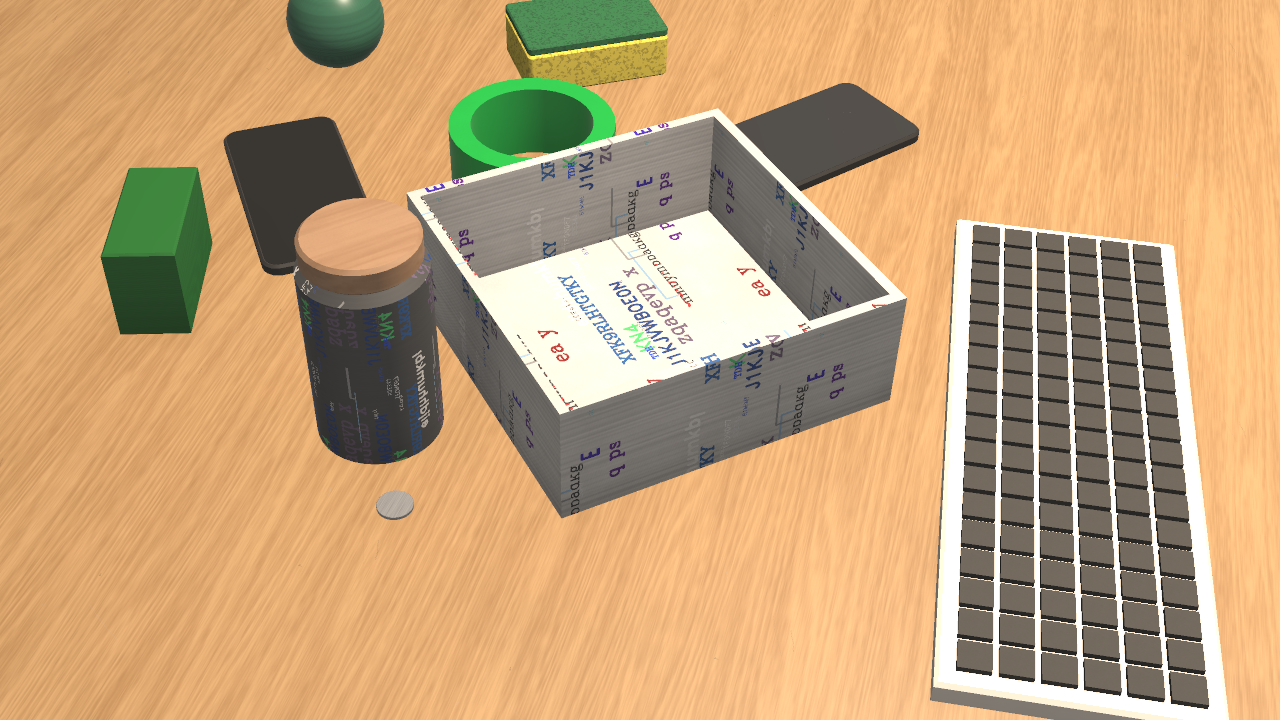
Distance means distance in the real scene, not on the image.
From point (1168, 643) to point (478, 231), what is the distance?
43.6 centimetres

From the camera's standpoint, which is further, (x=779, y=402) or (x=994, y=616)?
(x=779, y=402)

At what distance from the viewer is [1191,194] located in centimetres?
103.2

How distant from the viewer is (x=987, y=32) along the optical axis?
46.48 inches

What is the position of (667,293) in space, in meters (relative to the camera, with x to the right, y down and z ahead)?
(0.016, -0.039, 0.941)

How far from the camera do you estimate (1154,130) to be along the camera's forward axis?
3.567ft

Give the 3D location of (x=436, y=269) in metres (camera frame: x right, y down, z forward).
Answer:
(-0.112, -0.050, 0.884)

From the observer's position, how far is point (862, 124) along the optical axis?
3.511 ft

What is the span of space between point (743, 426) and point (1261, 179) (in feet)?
1.44

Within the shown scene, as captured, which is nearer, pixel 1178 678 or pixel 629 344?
pixel 1178 678

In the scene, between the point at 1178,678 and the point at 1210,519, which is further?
the point at 1210,519

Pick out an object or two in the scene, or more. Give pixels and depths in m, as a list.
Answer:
- phone [288, 181]: 1.008 m
- block [157, 251]: 0.872 m

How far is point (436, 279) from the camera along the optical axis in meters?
0.89

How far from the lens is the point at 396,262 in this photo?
2.477 ft

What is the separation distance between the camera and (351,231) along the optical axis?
0.77 m

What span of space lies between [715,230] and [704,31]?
0.24m

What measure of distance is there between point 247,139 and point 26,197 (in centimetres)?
14.1

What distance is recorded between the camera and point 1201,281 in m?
0.96
